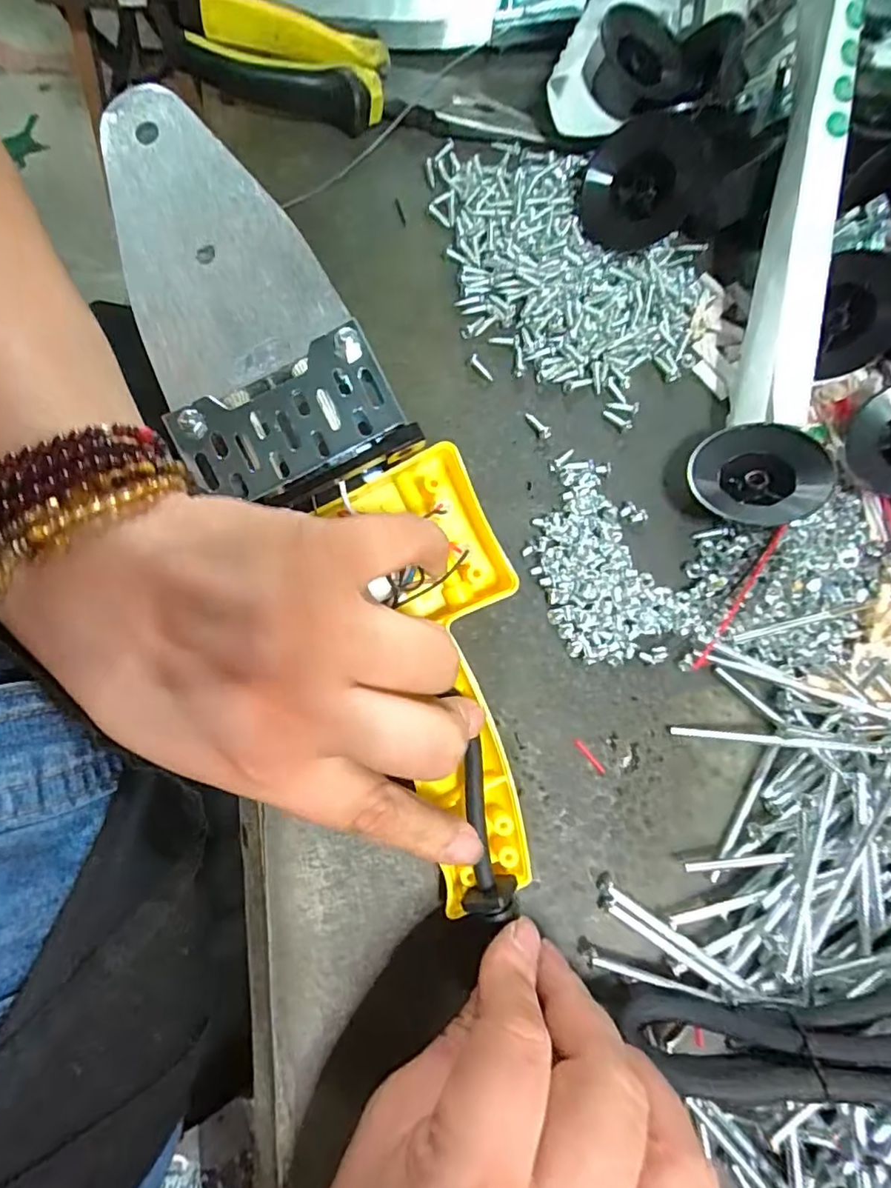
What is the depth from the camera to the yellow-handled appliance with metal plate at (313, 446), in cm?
20.2
